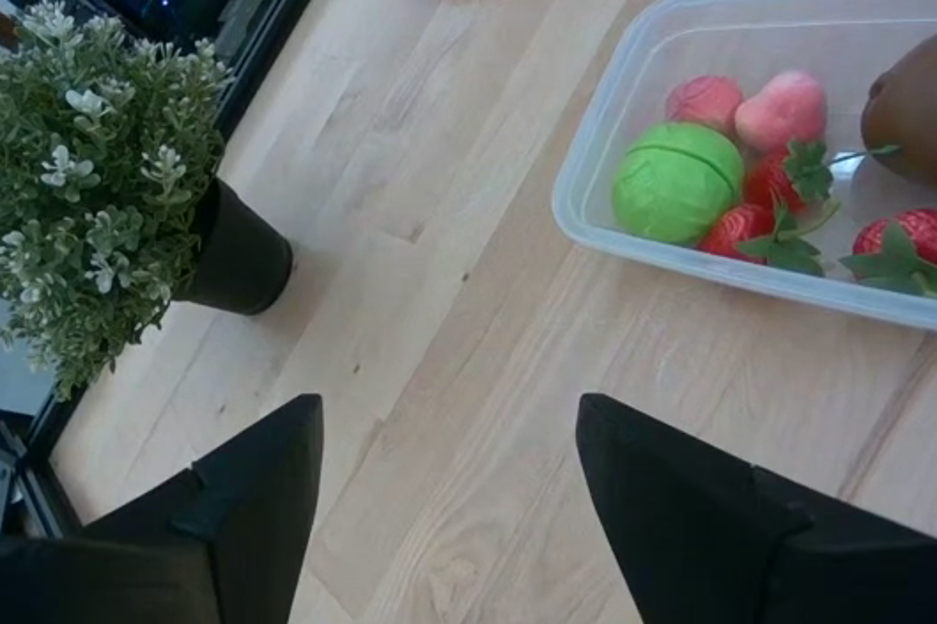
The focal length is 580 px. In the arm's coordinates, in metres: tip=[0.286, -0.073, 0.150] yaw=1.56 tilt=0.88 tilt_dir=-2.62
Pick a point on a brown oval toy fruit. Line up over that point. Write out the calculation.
Brown oval toy fruit: at (921, 107)
Spot straight below the gripper: (634, 493)
Offset right in the image ≈ 0.116 m
Offset up in the image ≈ 0.113 m
Image right, in the arm's axes = (cos(yaw), sin(yaw)) = (cos(1.56), sin(1.56)) = (0.011, 1.000)
Image up, in the arm's axes = (-sin(yaw), cos(yaw)) = (-1.000, 0.011)
Move = offset right × image right + offset up × image up = 0.116 × (0.011, 1.000) + 0.113 × (-1.000, 0.011) = (-0.112, 0.117) m
Goal = tip + move = (0.286, -0.073) + (-0.112, 0.117) = (0.174, 0.044) m
Distance to move = √((-0.112)² + 0.117²) = 0.162 m
Lined up before moving (within 0.02 m)? 0.162 ≥ 0.02, so no
